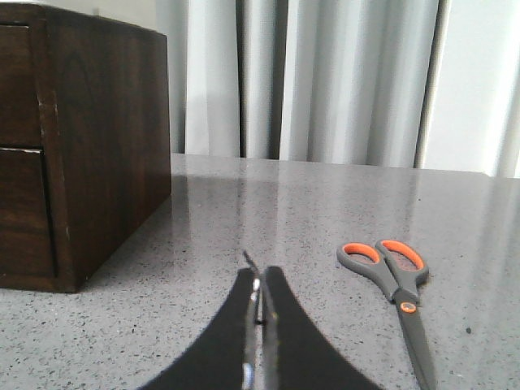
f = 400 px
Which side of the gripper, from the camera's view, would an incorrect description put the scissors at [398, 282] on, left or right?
left
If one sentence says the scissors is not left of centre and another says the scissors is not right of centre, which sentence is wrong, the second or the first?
the second
